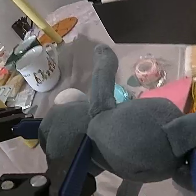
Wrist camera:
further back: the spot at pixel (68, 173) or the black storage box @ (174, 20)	The black storage box @ (174, 20)
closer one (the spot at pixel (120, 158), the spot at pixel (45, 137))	The spot at pixel (120, 158)
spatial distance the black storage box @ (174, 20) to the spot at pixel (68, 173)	35.5 cm
